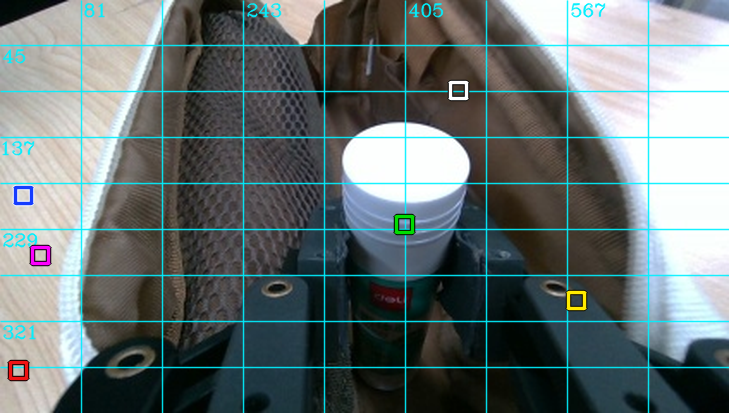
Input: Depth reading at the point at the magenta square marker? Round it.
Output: I'd estimate 19 cm.
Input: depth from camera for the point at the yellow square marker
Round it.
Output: That's 7 cm.
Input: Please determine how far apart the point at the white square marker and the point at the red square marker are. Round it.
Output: ~21 cm
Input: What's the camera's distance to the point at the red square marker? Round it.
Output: Roughly 16 cm.
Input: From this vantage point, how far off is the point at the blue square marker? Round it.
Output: About 22 cm from the camera.
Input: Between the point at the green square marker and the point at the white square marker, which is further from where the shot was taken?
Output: The point at the white square marker is deeper.
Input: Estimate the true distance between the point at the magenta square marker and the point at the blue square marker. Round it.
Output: About 5 cm apart.
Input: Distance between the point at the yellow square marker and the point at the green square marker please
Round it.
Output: About 3 cm.
